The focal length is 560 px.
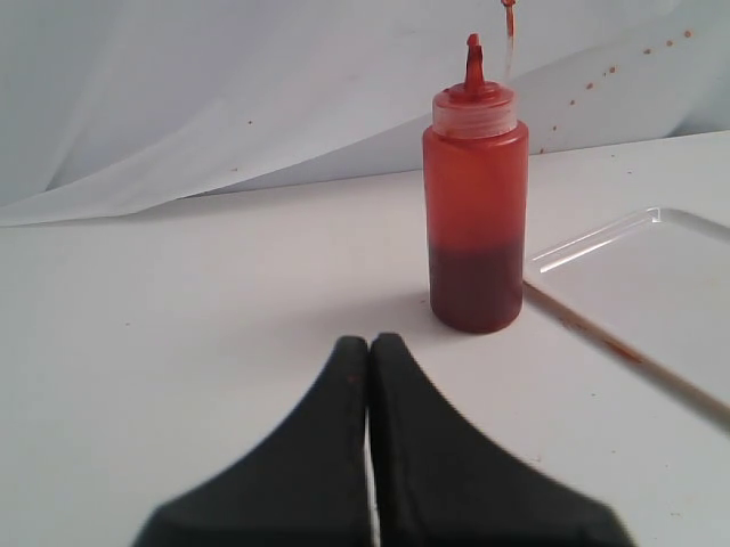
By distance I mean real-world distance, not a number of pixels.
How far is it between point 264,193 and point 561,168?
35.6 cm

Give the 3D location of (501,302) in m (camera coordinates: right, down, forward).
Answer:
(0.099, 0.039, 0.402)

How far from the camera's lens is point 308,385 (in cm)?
38.5

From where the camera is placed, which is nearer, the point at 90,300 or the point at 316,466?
the point at 316,466

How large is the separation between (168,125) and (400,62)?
0.26 m

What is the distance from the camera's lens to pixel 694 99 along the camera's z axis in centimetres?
68.7

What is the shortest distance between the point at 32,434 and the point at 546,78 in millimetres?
598

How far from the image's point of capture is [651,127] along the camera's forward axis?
2.303 feet

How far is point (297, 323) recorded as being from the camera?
0.45m

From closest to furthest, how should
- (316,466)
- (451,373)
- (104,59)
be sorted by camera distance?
(316,466) < (451,373) < (104,59)

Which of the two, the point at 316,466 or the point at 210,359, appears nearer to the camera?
the point at 316,466

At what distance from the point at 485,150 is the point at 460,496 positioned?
0.30 m

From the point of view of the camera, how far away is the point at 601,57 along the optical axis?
63.9 cm

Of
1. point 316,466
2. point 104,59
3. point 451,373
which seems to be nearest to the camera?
point 316,466

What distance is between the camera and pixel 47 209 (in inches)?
25.26

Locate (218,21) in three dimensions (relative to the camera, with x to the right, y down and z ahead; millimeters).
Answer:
(-138, -217, 539)

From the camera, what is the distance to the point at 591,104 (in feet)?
2.21

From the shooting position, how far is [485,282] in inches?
15.48

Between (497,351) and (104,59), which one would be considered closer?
(497,351)

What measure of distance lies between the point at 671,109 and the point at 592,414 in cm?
50.1

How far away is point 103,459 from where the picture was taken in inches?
13.74

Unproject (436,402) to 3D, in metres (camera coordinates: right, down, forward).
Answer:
(0.011, 0.024, 0.088)

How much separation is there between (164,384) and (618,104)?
590 mm
